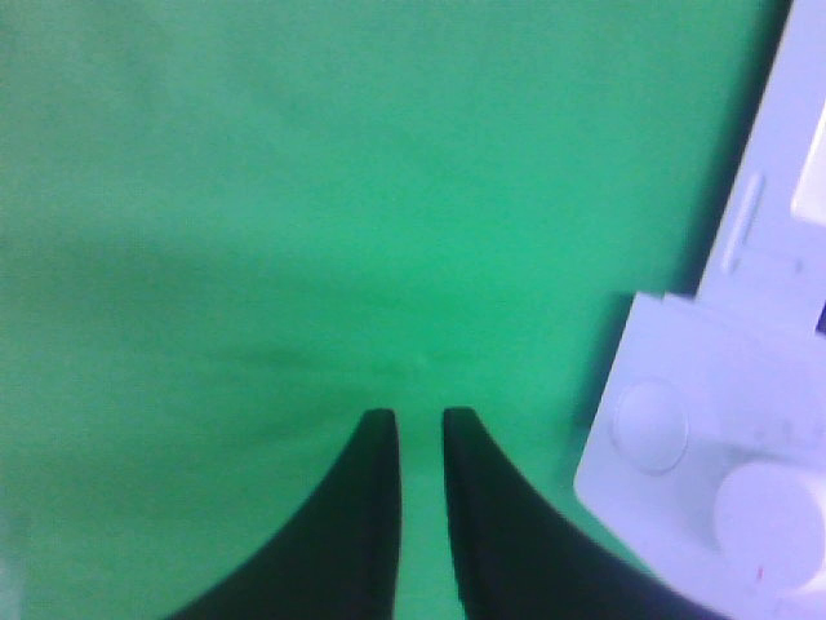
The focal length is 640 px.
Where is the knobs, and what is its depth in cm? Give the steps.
Position in the image: (652, 428)
Opposite edges: (624, 399), (680, 455)
Size in pixels = √((680 - 624)² + (455 - 399)²) = 79 px
Real size ≈ 3.1 cm
Distance = focal length × real size / size in pixels = 640 × 3.1 / 79 = 25.1 cm
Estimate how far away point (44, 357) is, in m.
0.196
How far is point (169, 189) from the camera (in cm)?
19.2
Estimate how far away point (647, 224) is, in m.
0.285
